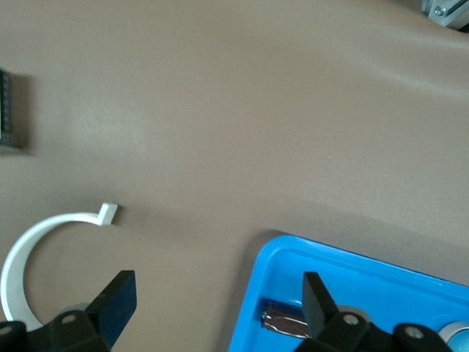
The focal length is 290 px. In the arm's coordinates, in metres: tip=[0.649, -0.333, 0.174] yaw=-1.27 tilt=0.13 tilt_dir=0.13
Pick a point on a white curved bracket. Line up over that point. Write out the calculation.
White curved bracket: at (17, 309)
Going straight down, the gripper lands at: (225, 236)
Offset right in the picture: about -0.240 m
Offset up in the picture: about -0.077 m
Picture right, in the arm's axes = (cos(yaw), sin(yaw)) = (cos(-1.27), sin(-1.27)) = (0.296, -0.955)
Picture up, in the arm's axes = (-sin(yaw), cos(yaw)) = (0.955, 0.296)
Move = offset right * picture right + offset up * picture up = -0.240 * (0.296, -0.955) + (-0.077) * (0.955, 0.296) = (-0.145, 0.206) m
New position = tip + move = (0.649, -0.333) + (-0.145, 0.206) = (0.504, -0.127) m
Length of the move = sqrt((-0.145)^2 + 0.206^2) = 0.252 m
Lined up before moving (within 0.02 m)? 0.252 >= 0.02, so no
